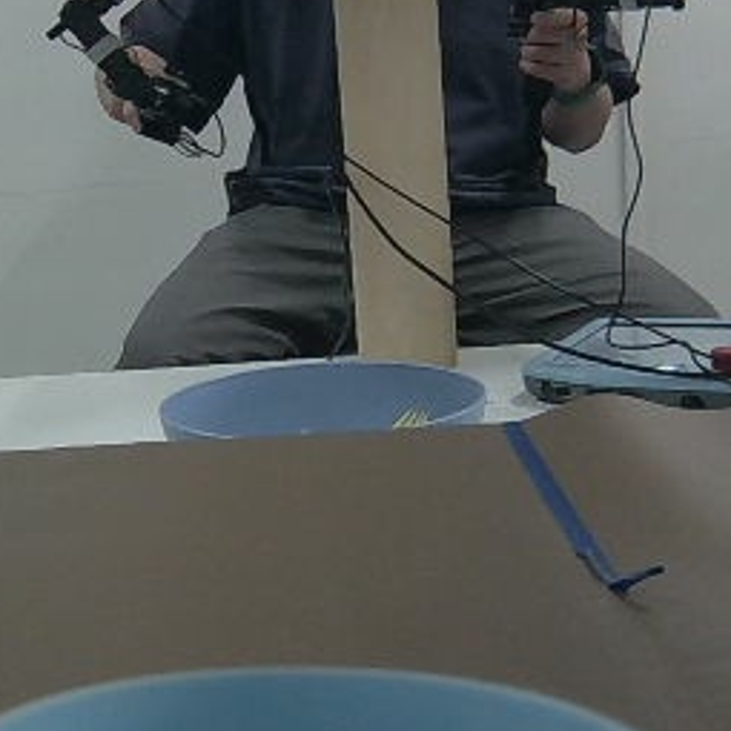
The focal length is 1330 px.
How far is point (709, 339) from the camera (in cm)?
117.2
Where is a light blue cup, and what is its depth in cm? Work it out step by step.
Pixel: (311, 397)
Opposite edges: (160, 407), (484, 386)
Span in the image = sqrt((484 - 160)^2 + (407 - 386)^2) = 325 px
Physical span ≈ 19.9 cm
Distance = focal length * physical span / span in the image = 1330 * 19.9 / 325 = 81.4 cm
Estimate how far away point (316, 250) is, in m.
1.554
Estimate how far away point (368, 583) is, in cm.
49.3
